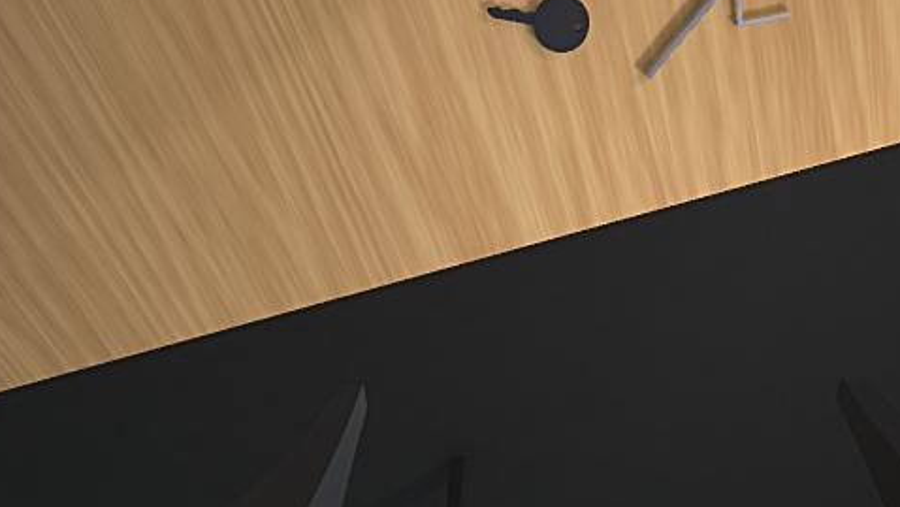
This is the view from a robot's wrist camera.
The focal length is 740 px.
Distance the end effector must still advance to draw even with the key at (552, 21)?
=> Something like 0.265 m.
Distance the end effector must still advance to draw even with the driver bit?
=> Something like 0.266 m.
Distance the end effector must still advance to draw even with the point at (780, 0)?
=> Something like 0.272 m.
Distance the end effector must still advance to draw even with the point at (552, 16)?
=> Something like 0.265 m.
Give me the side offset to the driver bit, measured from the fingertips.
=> 0.061 m right, approximately.
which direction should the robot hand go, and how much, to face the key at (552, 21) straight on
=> 0.004 m left and 0.012 m up should do it.
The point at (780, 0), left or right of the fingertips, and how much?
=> For the point at (780, 0): 0.108 m right.
